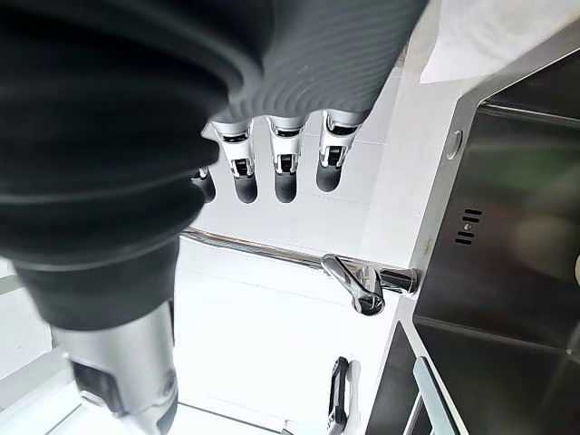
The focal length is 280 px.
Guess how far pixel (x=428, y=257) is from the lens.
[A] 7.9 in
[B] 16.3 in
[B]

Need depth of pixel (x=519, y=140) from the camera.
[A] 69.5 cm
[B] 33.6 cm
[B]

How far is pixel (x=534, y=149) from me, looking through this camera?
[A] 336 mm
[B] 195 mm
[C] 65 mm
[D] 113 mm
[A]

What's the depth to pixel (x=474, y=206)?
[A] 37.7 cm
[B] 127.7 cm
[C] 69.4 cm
[A]

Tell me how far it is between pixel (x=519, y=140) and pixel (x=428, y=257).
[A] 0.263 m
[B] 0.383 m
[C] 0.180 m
[C]

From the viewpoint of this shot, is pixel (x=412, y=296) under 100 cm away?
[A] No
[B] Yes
[B]

